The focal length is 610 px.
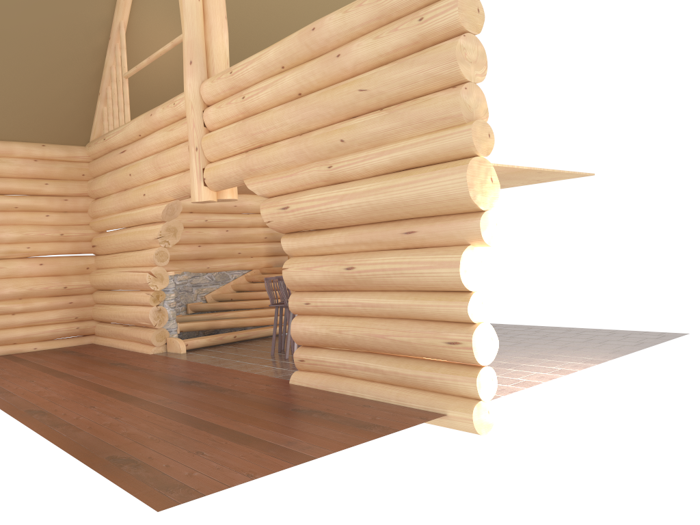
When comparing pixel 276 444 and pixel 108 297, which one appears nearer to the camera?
pixel 276 444

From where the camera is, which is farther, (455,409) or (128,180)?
(128,180)

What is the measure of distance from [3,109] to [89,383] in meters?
6.68

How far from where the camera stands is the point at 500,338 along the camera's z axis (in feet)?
34.9

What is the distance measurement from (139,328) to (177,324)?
2.65ft

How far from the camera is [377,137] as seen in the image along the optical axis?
6.57m

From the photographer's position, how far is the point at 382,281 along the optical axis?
657cm

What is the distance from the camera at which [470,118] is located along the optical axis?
19.0ft

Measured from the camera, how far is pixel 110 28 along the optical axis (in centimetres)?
1225

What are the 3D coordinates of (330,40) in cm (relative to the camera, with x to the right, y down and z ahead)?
(-23, -263, 719)

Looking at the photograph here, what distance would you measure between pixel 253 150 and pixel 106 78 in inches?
239

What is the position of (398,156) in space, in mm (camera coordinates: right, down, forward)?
(505, -1106, 6350)

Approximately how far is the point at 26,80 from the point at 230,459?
10.3 m

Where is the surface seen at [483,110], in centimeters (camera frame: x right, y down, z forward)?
(131, -149, 594)

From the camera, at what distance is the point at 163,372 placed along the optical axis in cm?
917

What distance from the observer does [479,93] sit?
5.91 m

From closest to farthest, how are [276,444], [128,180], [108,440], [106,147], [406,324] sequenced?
1. [276,444]
2. [108,440]
3. [406,324]
4. [128,180]
5. [106,147]

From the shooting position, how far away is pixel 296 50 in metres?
7.63

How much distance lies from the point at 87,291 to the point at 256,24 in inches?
282

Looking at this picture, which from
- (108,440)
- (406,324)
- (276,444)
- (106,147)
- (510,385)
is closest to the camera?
(276,444)

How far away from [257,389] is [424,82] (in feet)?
13.6

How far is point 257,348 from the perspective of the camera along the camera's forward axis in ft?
36.5

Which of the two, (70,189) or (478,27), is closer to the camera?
(478,27)
